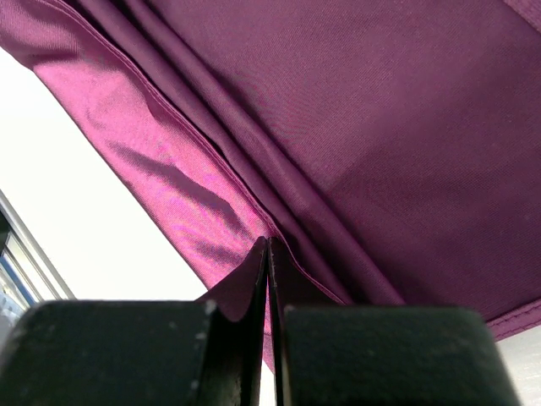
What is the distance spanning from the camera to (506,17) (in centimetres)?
9.2

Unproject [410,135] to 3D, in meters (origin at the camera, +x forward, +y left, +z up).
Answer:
(0.110, -0.046, 0.022)

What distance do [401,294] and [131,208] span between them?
0.15 m

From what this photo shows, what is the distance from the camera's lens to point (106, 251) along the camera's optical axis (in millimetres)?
224

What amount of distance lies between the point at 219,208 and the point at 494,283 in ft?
0.37

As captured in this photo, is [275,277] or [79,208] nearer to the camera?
[275,277]

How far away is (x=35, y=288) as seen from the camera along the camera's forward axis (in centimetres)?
29.7

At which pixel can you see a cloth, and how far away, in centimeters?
[245,210], 14.9 centimeters

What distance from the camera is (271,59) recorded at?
12.8 cm

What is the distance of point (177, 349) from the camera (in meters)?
0.03

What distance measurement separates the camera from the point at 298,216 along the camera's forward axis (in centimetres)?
13.6

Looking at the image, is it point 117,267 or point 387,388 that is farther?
point 117,267

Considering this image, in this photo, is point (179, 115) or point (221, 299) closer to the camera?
point (221, 299)

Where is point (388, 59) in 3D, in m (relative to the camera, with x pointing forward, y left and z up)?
(0.108, -0.038, 0.047)

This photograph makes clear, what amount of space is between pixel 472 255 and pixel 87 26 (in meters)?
0.19

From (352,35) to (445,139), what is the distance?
0.05 meters

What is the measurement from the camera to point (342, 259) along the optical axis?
5.18 inches

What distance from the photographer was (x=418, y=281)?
0.12 metres
